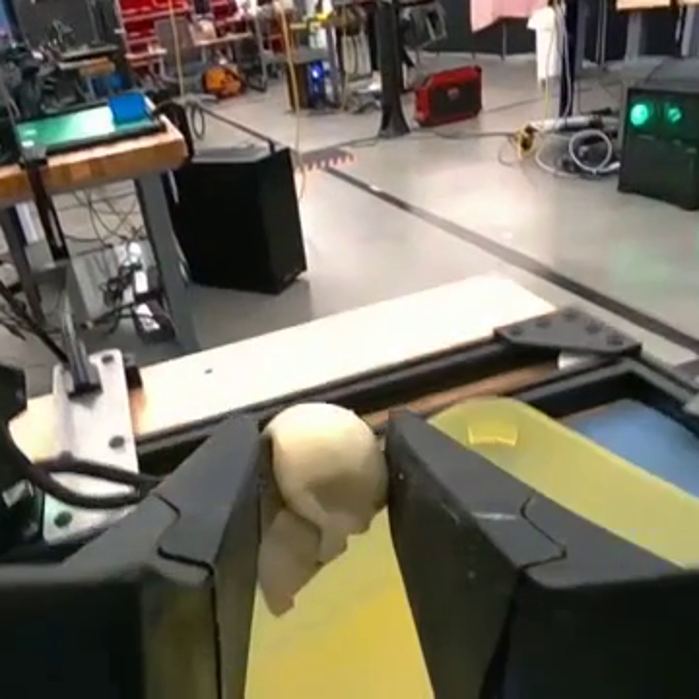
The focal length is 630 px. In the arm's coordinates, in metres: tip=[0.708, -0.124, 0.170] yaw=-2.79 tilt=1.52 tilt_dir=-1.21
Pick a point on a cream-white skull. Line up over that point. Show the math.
Cream-white skull: pixel (313, 488)
Going straight down, the gripper lands at: (321, 454)
Gap right in the picture ≈ -0.002 m
Gap up in the picture ≈ -0.012 m
Picture right, in the arm's axes = (cos(yaw), sin(yaw)) = (cos(-2.79), sin(-2.79)) = (-0.939, -0.344)
Picture up, in the arm's axes = (-sin(yaw), cos(yaw)) = (0.344, -0.939)
Move = gap right × picture right + gap up × picture up = -0.002 × (-0.939, -0.344) + (-0.012) × (0.344, -0.939) = (-0.002, 0.012) m
Goal = tip + move = (0.708, -0.124) + (-0.002, 0.012) = (0.706, -0.112) m
Distance to move = √((-0.002)² + 0.012²) = 0.012 m
Lined up before moving (within 0.02 m)? 0.012 < 0.02, so yes
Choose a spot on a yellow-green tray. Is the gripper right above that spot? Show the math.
Yellow-green tray: pixel (614, 494)
Going straight down, the gripper lands at: (321, 454)
Gap right in the picture ≈ 0.102 m
Gap up in the picture ≈ 0.095 m, ignoring height (the point only appears below the landing spot because of the viewpoint)
Picture right, in the arm's axes = (cos(yaw), sin(yaw)) = (cos(-2.79), sin(-2.79)) = (-0.939, -0.344)
Picture up, in the arm's axes = (-sin(yaw), cos(yaw)) = (0.344, -0.939)
Move = gap right × picture right + gap up × picture up = 0.102 × (-0.939, -0.344) + 0.095 × (0.344, -0.939) = (-0.063, -0.124) m
Goal = tip + move = (0.708, -0.124) + (-0.063, -0.124) = (0.645, -0.248) m
Distance to move = √((-0.063)² + (-0.124)²) = 0.139 m
Lined up (within 0.02 m)? 0.139 ≥ 0.02, so no
